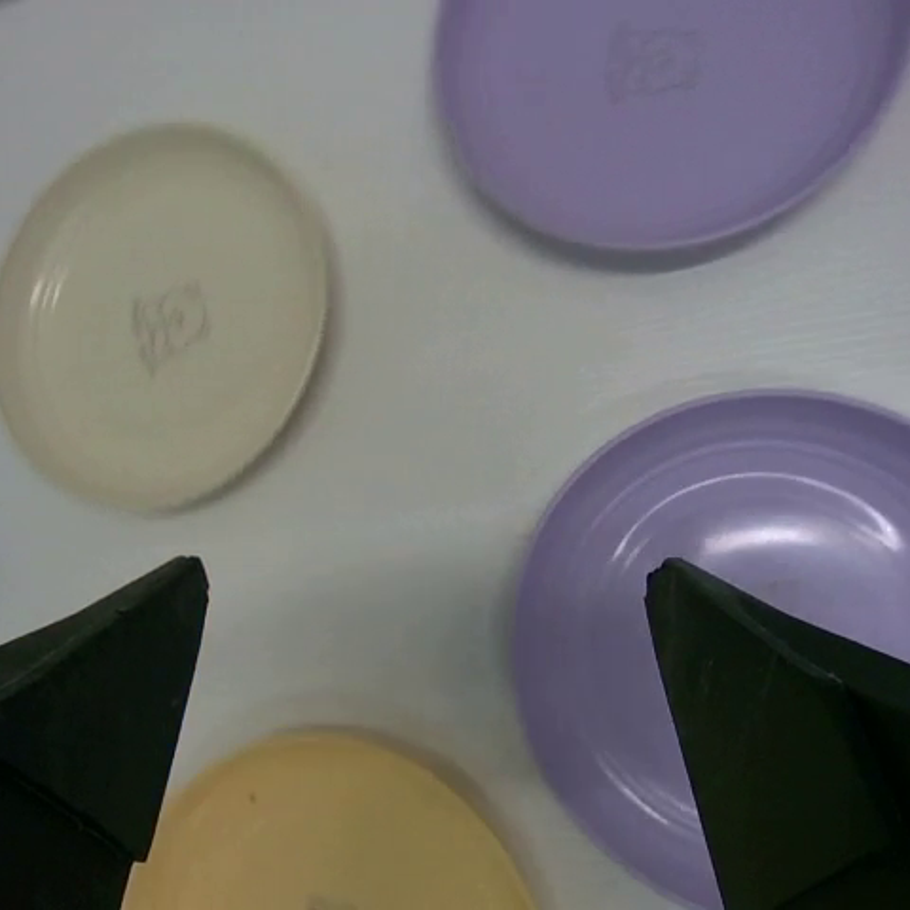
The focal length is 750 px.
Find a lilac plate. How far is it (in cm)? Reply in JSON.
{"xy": [624, 124], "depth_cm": 33.3}
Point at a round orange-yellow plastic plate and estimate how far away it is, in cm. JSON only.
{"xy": [313, 819], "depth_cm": 33.8}
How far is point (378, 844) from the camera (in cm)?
32.9
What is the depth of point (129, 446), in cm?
38.7
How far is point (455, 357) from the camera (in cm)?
34.7
